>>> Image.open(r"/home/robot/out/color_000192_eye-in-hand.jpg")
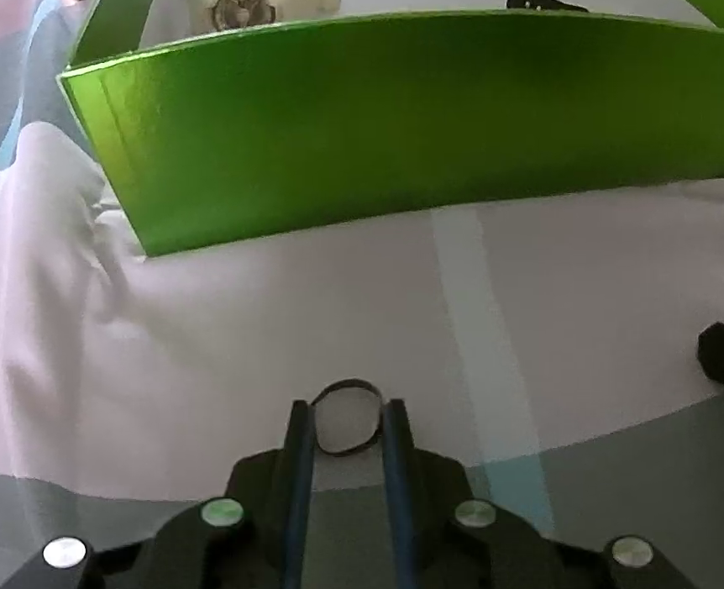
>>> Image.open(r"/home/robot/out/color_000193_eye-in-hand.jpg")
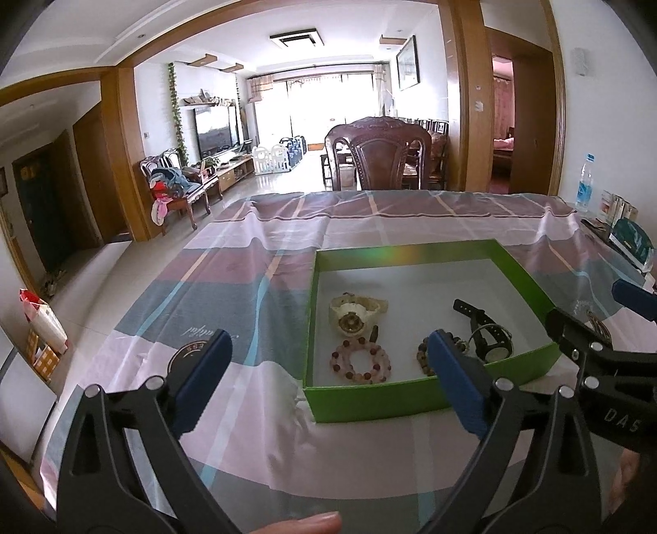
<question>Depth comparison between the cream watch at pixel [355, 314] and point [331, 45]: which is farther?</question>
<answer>Point [331, 45] is further away.</answer>
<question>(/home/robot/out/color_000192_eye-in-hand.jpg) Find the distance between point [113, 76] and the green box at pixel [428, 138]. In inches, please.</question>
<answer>About 3.4 inches apart.</answer>
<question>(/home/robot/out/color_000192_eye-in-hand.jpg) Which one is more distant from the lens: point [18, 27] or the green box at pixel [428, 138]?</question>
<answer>That would be point [18, 27].</answer>
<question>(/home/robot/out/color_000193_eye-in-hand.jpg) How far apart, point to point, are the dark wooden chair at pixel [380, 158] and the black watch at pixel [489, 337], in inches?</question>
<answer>Looks like 35.8 inches.</answer>
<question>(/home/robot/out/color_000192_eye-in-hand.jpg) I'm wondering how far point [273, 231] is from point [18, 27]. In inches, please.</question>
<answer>I'd say 11.9 inches.</answer>
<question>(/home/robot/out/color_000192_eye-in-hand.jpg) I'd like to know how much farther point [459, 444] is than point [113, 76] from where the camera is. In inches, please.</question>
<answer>Roughly 1.1 inches farther from the camera.</answer>
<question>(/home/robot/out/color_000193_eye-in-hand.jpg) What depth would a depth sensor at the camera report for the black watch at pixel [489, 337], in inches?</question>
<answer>About 9.8 inches from the camera.</answer>
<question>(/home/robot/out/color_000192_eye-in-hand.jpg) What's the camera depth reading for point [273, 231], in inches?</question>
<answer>I'd say 6.4 inches.</answer>
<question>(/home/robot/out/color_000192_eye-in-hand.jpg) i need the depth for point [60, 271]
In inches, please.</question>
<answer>Point [60, 271] sits about 5.7 inches away.</answer>
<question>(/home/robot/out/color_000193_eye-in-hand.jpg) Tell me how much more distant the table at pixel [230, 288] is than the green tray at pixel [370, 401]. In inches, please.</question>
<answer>The table at pixel [230, 288] is 9.1 inches farther back.</answer>
